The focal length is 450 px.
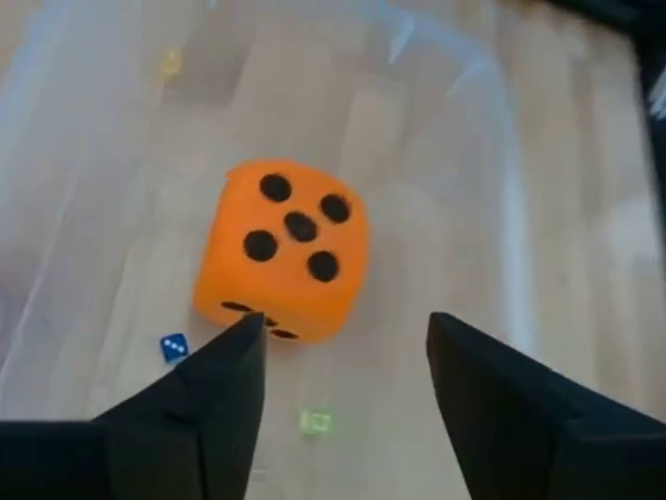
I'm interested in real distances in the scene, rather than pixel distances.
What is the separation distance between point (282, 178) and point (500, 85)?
32.2cm

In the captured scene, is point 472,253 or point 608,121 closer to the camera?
point 472,253

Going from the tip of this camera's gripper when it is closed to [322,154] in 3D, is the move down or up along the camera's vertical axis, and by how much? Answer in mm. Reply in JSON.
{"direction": "up", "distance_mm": 93}

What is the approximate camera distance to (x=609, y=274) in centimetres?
40.8

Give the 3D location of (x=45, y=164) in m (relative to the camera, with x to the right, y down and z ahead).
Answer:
(-0.179, -0.053, 0.266)

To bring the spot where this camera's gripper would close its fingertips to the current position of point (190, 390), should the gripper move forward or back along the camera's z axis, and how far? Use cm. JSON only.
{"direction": "back", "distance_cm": 4.3}

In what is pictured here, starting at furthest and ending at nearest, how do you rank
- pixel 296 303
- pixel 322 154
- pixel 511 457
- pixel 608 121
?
pixel 608 121
pixel 322 154
pixel 296 303
pixel 511 457

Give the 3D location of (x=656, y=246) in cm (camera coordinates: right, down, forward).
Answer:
(30.7, -0.3, 44.7)

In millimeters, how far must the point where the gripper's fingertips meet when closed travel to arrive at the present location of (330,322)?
112

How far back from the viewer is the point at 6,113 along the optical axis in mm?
269

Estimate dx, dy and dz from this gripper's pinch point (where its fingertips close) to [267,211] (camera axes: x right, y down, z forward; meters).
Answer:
(-0.034, -0.039, 0.106)

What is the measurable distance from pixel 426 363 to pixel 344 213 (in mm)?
136

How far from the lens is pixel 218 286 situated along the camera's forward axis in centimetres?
20.9

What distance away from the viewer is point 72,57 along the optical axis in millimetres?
301

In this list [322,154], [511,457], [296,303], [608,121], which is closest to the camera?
[511,457]

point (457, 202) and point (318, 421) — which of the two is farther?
point (457, 202)

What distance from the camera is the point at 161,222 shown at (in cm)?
28.0

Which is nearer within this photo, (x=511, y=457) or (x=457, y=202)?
(x=511, y=457)

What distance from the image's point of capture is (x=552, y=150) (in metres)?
0.446

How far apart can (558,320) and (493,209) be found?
0.335ft

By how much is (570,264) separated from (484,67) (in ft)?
0.687

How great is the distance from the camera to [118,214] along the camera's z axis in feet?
0.892

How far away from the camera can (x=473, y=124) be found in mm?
420

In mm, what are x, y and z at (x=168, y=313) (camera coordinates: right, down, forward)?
(-98, 38, 260)

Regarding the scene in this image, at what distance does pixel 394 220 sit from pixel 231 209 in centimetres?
16.3

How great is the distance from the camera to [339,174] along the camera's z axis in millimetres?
344

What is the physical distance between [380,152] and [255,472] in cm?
25.0
